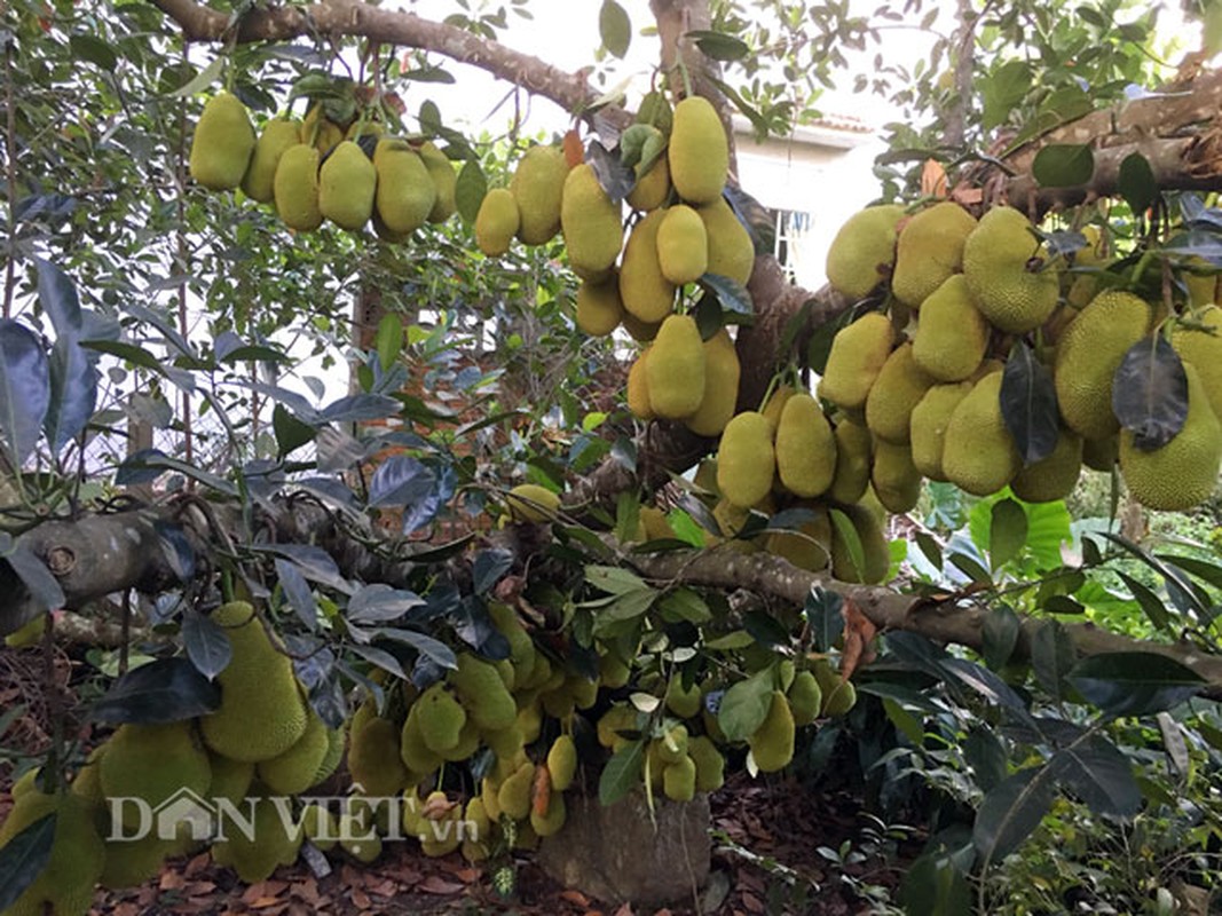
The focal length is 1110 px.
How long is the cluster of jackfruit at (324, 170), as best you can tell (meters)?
0.9

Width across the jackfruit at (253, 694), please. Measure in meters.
0.2

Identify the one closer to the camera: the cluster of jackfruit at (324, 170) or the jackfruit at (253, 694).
jackfruit

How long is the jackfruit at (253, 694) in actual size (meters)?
0.3

